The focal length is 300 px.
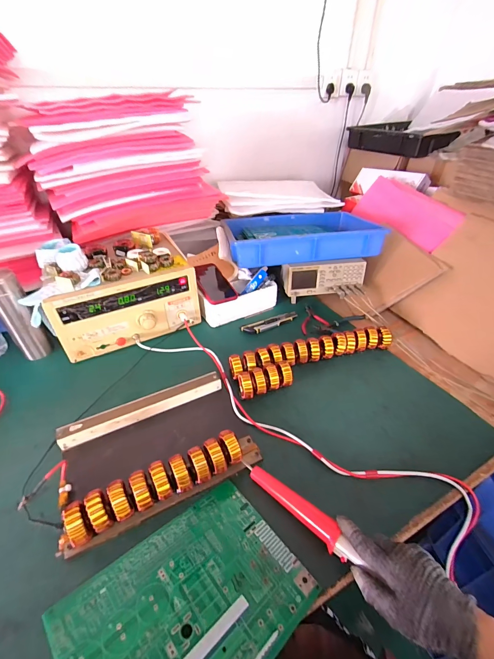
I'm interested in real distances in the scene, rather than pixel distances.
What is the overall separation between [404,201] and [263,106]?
706 millimetres

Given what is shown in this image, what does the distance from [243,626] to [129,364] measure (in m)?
0.49

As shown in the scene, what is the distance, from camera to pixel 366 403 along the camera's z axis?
61.2cm

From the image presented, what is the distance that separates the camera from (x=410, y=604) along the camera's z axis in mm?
303

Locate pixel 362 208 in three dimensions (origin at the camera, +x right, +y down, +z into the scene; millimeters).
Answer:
(408, -427, 1053)

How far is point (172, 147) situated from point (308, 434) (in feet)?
2.48

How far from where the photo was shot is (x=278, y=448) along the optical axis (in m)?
0.53

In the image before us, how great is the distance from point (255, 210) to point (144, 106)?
15.59 inches

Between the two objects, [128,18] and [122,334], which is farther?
[128,18]

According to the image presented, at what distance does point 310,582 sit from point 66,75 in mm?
1578

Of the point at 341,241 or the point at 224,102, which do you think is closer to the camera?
the point at 341,241

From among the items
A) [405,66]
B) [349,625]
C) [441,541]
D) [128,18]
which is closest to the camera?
[349,625]

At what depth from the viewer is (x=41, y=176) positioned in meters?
0.66

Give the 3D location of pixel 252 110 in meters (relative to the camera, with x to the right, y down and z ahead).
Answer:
(0.021, -0.888, 1.213)

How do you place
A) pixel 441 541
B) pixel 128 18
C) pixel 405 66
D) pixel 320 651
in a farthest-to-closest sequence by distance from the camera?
pixel 405 66 > pixel 128 18 > pixel 441 541 > pixel 320 651

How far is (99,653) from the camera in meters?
0.29

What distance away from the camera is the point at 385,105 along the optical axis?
1.35 meters

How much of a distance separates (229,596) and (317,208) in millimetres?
983

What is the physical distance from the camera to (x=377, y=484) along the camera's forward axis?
479mm

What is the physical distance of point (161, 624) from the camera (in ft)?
1.04

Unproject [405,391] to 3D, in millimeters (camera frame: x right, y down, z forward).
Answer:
(327, 128, 617)

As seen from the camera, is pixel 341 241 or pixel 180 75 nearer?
pixel 341 241

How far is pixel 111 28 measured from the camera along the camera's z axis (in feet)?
3.31
